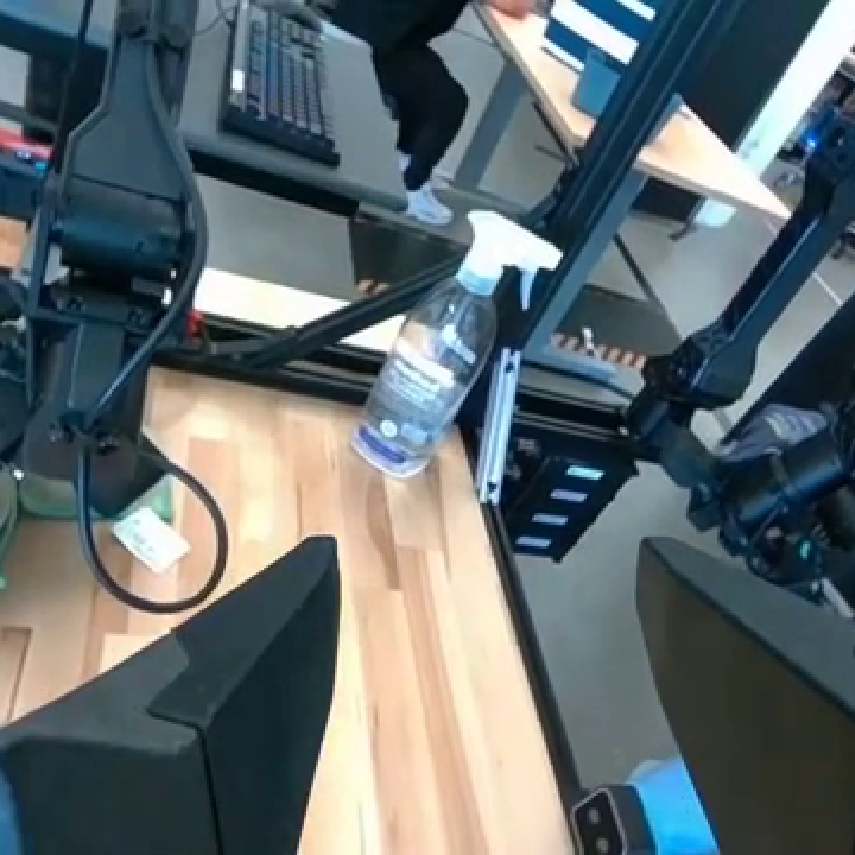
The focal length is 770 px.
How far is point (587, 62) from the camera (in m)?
2.20
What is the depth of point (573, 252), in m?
0.67
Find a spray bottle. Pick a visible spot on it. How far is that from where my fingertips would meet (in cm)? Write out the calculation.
Where the fingertips would meet: pixel (493, 570), depth ~ 11.0 cm
Spray bottle: pixel (440, 355), depth ~ 65.6 cm
Forward = object depth - fingertip depth = 65.6 - 11.0 = 54.6 cm
Right of the fingertips ~ 0.6 cm
Down from the fingertips ~ -8.8 cm
Distance = sqrt(forward**2 + right**2 + down**2) = sqrt(54.6**2 + 0.6**2 + (-8.8)**2) = 55.3 cm
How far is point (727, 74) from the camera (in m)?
3.59
